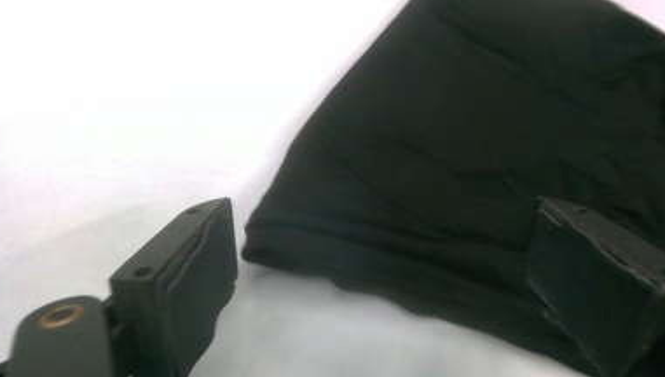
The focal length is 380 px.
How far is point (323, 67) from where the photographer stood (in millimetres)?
178

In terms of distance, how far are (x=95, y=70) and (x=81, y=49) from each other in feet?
0.04

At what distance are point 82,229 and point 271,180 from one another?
6.2 centimetres

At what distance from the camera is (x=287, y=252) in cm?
12.6

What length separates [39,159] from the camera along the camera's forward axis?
0.412ft

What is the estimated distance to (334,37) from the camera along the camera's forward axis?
0.619ft

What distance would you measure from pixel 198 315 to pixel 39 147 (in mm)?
98

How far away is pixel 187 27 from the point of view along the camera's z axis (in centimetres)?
16.8

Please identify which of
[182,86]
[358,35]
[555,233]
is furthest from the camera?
[358,35]

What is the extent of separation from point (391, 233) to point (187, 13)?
13.2cm

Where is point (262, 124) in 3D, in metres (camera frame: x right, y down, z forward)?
(-0.028, -0.026, 0.154)

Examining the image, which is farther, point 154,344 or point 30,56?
point 30,56

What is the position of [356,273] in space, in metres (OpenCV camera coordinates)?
(0.008, 0.028, 0.126)

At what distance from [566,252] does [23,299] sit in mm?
140

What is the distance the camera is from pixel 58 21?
0.500 ft

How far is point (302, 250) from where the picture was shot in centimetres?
12.5

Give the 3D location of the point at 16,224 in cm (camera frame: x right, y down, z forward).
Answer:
(-9.5, 1.1, 11.5)

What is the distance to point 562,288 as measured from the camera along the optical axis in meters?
0.08

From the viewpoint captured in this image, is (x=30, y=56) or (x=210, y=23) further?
(x=210, y=23)

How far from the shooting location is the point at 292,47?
0.18 metres

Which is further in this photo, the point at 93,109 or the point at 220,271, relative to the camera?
the point at 93,109

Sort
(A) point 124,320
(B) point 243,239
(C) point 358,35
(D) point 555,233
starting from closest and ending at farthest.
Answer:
(A) point 124,320, (D) point 555,233, (B) point 243,239, (C) point 358,35

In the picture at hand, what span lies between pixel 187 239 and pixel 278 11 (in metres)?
0.15
